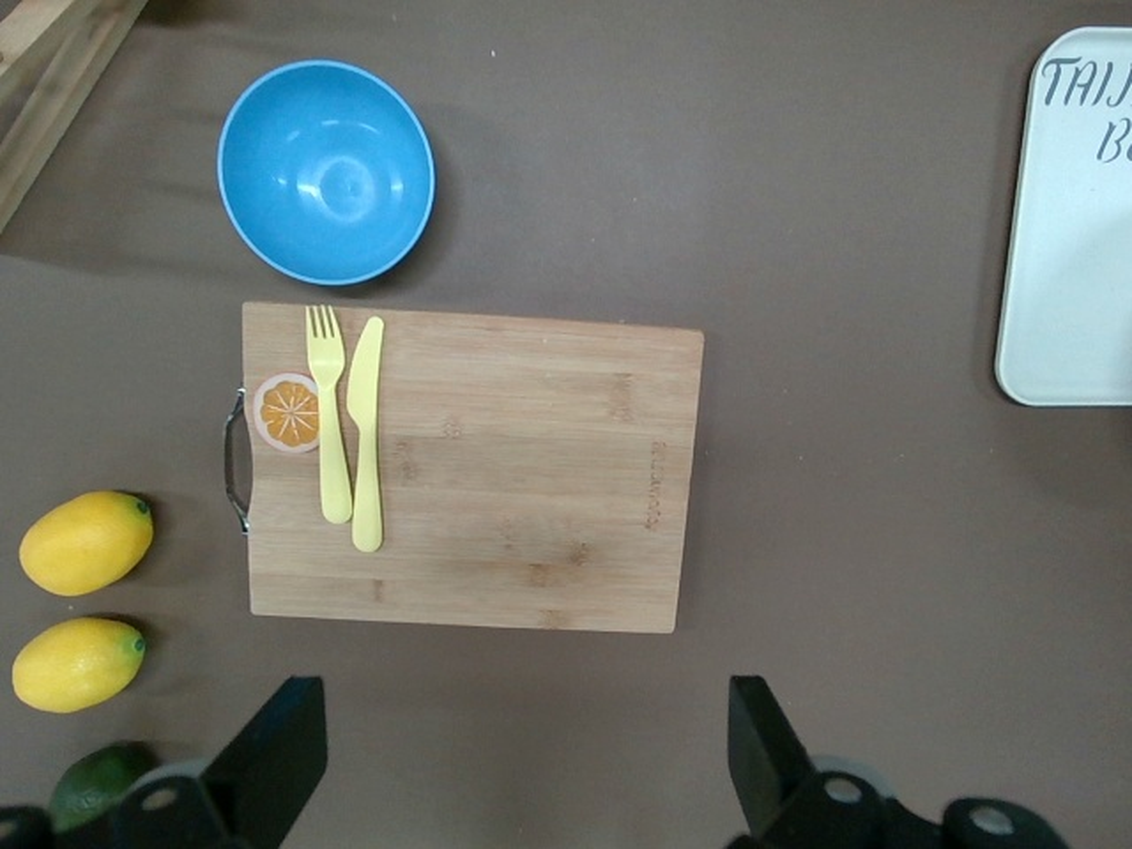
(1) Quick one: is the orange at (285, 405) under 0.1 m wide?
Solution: yep
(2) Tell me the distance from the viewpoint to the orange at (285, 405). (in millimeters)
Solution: roughly 488 mm
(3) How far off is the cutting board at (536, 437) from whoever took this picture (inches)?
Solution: roughly 19.9 in
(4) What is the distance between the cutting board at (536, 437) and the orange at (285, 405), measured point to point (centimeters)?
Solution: roughly 18.1 cm
